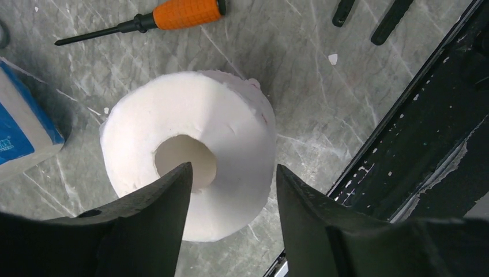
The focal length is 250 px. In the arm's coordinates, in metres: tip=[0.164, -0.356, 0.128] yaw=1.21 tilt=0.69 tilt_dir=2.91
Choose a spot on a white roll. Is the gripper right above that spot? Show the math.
White roll: pixel (196, 118)
Where the gripper would land: (233, 169)
Offset right in the picture ~ -0.021 m
Offset up in the picture ~ 0.031 m
Picture right, in the arm's axes = (cos(yaw), sin(yaw)) = (cos(1.21), sin(1.21)) = (0.353, 0.936)
Picture up, in the arm's axes = (-sin(yaw), cos(yaw)) = (-0.936, 0.353)
Move = offset right * picture right + offset up * picture up = -0.021 * (0.353, 0.936) + 0.031 * (-0.936, 0.353) = (-0.036, -0.009) m
Goal = tip + move = (0.164, -0.356) + (-0.036, -0.009) = (0.128, -0.365) m
Distance to move = sqrt((-0.036)**2 + (-0.009)**2) = 0.037 m
Lined up (within 0.02 m)? 0.037 >= 0.02, so no
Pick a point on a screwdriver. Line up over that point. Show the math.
Screwdriver: pixel (179, 14)
Where the gripper would land: (233, 169)
Offset right in the picture ~ -0.061 m
Offset up in the picture ~ 0.111 m
Picture right, in the arm's axes = (cos(yaw), sin(yaw)) = (cos(1.21), sin(1.21)) = (0.353, 0.936)
Picture up, in the arm's axes = (-sin(yaw), cos(yaw)) = (-0.936, 0.353)
Move = offset right * picture right + offset up * picture up = -0.061 * (0.353, 0.936) + 0.111 * (-0.936, 0.353) = (-0.125, -0.018) m
Goal = tip + move = (0.164, -0.356) + (-0.125, -0.018) = (0.039, -0.374) m
Distance to move = sqrt((-0.125)**2 + (-0.018)**2) = 0.126 m
Lined up already (within 0.02 m)? 0.126 >= 0.02, so no
